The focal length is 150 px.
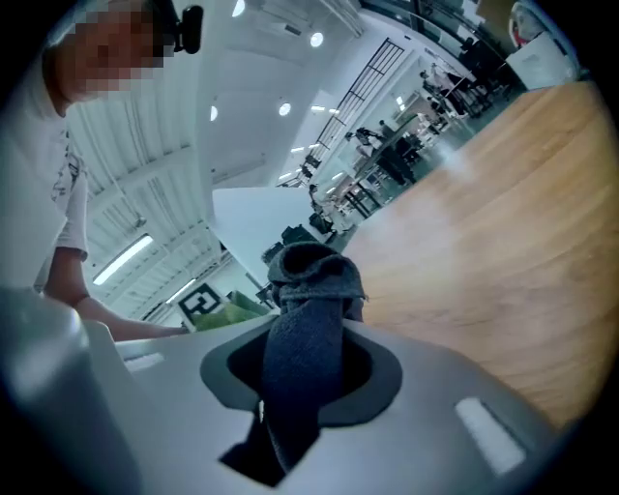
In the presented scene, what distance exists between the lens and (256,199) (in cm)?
430.5

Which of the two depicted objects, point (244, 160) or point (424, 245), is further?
point (244, 160)

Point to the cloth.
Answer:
[312,275]

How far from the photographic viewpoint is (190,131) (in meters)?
1.220

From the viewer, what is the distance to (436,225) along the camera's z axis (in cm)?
25.2

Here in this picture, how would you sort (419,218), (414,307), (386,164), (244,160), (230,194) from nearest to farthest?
1. (414,307)
2. (419,218)
3. (386,164)
4. (230,194)
5. (244,160)

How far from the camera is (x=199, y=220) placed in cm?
299.0

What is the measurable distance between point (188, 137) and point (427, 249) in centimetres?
248.0

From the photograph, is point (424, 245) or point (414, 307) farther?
point (424, 245)

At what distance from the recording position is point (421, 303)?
0.532ft

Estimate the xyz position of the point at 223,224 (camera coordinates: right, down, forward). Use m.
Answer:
(-1.956, -0.474, 3.153)

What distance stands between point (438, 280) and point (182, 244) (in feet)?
12.948

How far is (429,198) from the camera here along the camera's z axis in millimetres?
357

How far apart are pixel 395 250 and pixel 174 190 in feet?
9.689

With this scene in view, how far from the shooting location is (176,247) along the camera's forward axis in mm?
2617

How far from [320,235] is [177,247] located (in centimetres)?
401.4

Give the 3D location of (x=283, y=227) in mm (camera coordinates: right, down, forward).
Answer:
(-689, -507, 4240)

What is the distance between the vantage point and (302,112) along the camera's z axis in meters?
5.529
